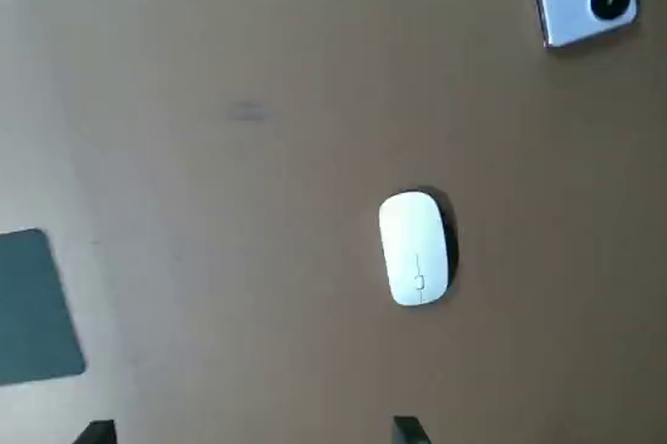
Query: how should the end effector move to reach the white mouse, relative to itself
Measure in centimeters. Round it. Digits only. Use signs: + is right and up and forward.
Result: 13, 4, 30
